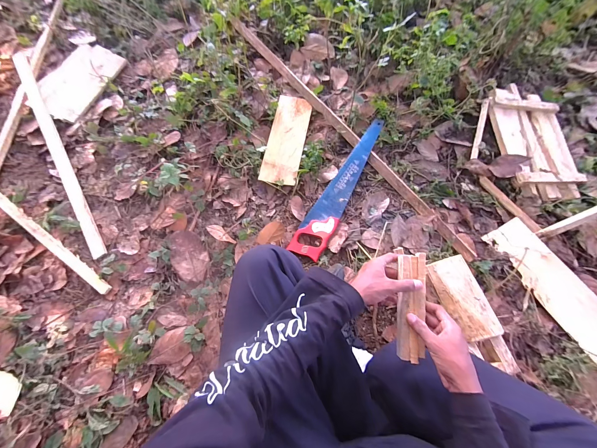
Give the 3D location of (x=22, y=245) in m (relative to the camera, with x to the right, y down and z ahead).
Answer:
(-0.760, 0.059, 0.700)

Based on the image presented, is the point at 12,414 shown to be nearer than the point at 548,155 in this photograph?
Yes

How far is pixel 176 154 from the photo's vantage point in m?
0.777

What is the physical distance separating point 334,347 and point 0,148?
3.892 feet

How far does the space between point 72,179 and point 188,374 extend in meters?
0.676

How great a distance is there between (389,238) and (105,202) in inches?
32.63

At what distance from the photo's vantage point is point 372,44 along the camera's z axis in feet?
2.681

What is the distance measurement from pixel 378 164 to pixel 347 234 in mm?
228

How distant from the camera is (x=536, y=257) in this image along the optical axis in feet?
2.035

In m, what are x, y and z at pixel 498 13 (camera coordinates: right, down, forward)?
(0.573, -0.600, 0.727)

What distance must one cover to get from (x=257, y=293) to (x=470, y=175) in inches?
26.68

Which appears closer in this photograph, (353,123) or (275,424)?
(275,424)

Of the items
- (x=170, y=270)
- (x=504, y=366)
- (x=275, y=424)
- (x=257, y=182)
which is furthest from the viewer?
(x=257, y=182)

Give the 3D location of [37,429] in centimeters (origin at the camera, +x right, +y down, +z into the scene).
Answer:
(-55.5, 43.7, 54.0)

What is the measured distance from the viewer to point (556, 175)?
2.306 ft

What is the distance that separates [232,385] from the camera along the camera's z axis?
13.16 inches

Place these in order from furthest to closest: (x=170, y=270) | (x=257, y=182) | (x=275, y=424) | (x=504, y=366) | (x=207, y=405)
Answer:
1. (x=257, y=182)
2. (x=170, y=270)
3. (x=504, y=366)
4. (x=275, y=424)
5. (x=207, y=405)

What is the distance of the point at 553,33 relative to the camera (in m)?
0.853

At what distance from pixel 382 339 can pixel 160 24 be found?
1.311m

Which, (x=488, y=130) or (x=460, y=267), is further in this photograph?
(x=488, y=130)

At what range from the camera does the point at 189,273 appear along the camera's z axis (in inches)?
26.71

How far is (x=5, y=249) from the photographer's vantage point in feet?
2.258

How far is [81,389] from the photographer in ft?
1.897
